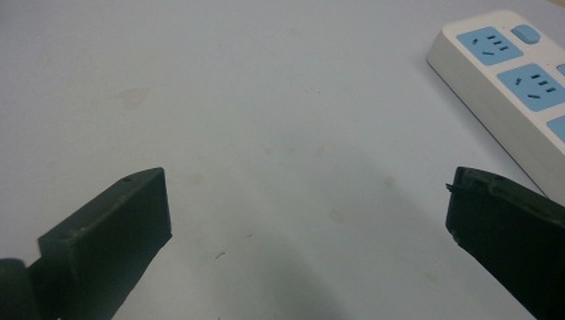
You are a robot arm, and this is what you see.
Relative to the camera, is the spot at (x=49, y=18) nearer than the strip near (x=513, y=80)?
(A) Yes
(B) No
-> B
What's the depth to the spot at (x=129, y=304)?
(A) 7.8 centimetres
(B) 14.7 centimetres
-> B
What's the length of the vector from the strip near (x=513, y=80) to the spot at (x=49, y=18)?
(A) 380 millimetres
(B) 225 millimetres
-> A
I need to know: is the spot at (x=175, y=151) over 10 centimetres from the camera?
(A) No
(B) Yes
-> B
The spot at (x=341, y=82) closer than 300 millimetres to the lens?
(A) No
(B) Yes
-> B
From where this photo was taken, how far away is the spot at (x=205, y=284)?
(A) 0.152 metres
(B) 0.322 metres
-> A
